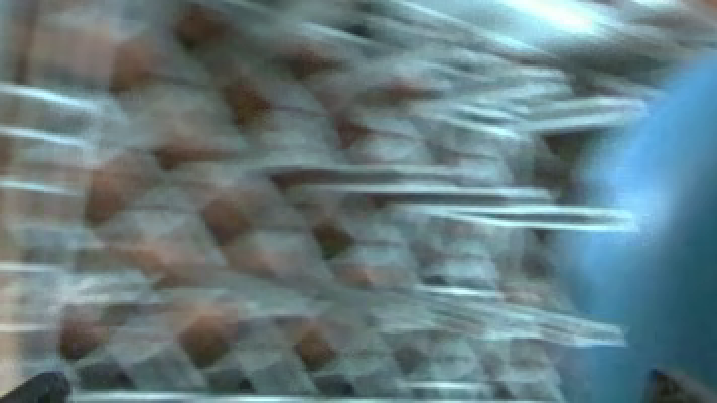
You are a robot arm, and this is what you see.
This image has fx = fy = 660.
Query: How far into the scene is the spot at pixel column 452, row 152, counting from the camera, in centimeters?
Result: The spot at pixel column 452, row 152 sits about 34.9 centimeters away.
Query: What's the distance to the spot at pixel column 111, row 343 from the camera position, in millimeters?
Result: 272 millimeters or so.
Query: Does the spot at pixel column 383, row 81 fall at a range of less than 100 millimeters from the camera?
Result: no
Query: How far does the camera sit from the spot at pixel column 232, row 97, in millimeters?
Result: Approximately 296 millimeters.
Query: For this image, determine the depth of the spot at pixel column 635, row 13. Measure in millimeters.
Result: Looks like 315 millimeters.
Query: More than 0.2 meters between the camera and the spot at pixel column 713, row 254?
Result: yes
